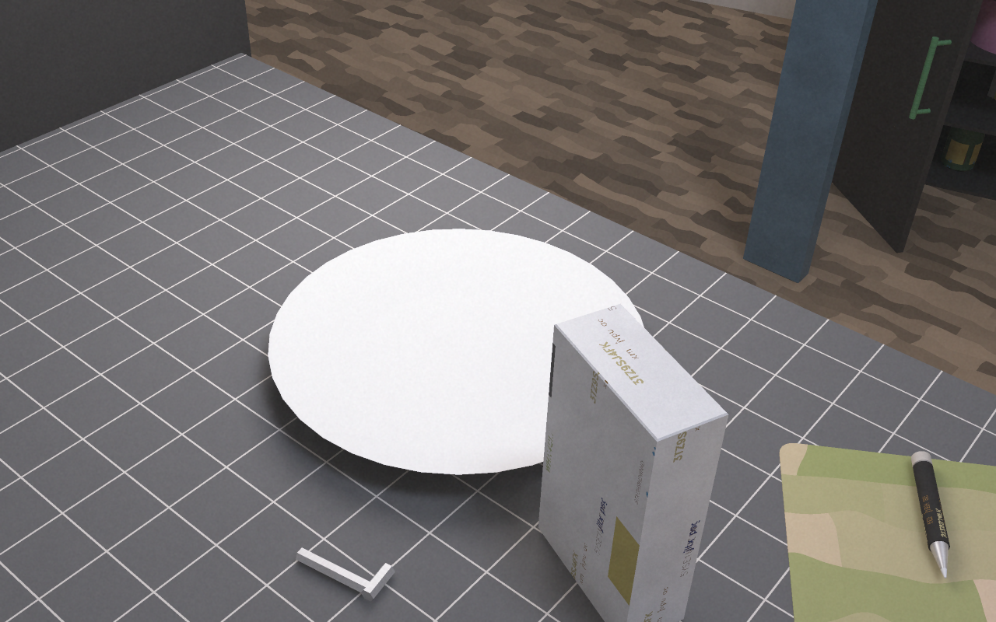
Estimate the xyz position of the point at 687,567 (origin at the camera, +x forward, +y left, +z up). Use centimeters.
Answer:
(55.4, -9.5, -12.9)

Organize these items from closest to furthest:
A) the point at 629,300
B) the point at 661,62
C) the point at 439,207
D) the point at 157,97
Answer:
the point at 629,300 < the point at 439,207 < the point at 157,97 < the point at 661,62

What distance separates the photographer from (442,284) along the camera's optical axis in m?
0.798

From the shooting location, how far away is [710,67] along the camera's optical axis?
2.650 metres

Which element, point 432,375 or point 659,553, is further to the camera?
point 432,375

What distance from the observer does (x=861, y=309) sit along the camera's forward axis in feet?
6.308

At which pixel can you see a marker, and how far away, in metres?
(931, 508), 0.636 metres

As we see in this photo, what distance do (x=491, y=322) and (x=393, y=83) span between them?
73.23 inches

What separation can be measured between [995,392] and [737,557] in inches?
52.01

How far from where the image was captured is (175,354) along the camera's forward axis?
0.740 metres

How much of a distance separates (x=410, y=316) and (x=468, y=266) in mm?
64

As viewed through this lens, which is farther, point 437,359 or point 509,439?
point 437,359

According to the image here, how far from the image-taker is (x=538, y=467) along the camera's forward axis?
26.32 inches

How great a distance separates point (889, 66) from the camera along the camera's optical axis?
1.997 m

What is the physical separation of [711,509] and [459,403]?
0.560 feet

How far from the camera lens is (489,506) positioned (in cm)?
64.3

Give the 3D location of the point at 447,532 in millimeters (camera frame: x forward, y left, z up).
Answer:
(627, 29, -126)

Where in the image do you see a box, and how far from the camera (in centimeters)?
[626,466], 50.9 centimeters

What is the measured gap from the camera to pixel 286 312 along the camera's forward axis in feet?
2.433
